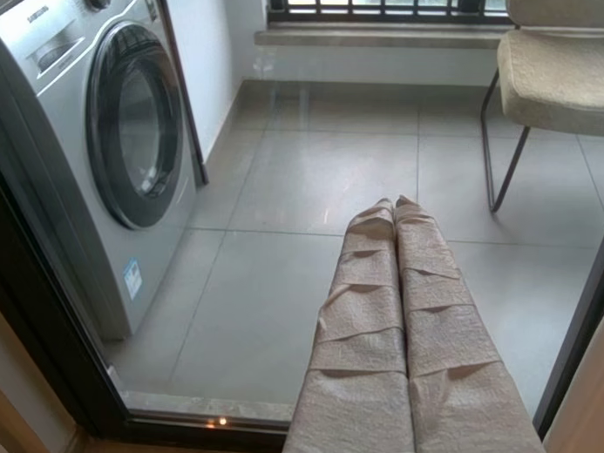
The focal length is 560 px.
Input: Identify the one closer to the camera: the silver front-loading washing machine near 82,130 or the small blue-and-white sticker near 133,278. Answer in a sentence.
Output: That's the silver front-loading washing machine.
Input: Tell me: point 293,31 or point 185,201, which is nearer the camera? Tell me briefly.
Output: Point 185,201.
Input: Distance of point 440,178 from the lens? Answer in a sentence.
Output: Point 440,178 sits about 1.85 m away.
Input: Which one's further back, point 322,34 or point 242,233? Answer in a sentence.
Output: It would be point 322,34.
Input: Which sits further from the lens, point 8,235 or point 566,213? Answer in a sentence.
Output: Point 566,213, it's more distant.
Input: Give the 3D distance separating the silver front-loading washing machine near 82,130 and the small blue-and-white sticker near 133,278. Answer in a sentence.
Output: It's about 0.42 m.
